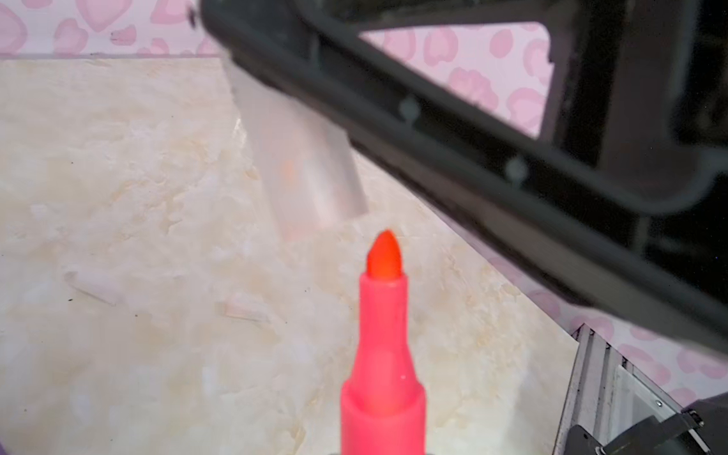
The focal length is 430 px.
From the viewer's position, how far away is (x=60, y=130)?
45.8 cm

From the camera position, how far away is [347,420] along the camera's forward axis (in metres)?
0.069

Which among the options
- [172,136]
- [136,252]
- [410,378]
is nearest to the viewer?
[410,378]

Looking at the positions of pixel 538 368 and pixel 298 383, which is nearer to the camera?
pixel 298 383

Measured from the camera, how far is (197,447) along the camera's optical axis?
306 millimetres

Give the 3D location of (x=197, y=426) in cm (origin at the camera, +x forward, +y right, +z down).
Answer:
(31.6, -12.1, 13.6)

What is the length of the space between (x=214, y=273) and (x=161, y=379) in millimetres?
113

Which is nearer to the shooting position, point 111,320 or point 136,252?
point 111,320

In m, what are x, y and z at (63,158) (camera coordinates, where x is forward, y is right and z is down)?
(0.433, -0.293, -0.063)

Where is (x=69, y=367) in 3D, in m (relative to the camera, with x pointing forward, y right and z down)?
(0.307, -0.206, 0.092)

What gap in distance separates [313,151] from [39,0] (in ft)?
2.074

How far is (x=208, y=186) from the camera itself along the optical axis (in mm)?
500

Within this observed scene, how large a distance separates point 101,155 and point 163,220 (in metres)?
0.099

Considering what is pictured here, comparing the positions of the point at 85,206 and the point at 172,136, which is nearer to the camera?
the point at 85,206

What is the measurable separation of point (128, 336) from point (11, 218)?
14.1 cm

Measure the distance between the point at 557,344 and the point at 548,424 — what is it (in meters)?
0.145

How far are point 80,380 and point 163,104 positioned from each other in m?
0.368

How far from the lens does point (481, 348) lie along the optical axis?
0.516 m

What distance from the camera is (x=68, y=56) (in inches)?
22.62

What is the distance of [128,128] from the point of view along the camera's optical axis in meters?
0.507

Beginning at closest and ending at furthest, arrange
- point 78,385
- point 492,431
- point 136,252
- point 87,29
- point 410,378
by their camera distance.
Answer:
point 410,378 → point 78,385 → point 136,252 → point 492,431 → point 87,29

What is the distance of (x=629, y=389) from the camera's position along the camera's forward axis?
0.593 meters

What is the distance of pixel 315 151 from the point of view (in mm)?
68
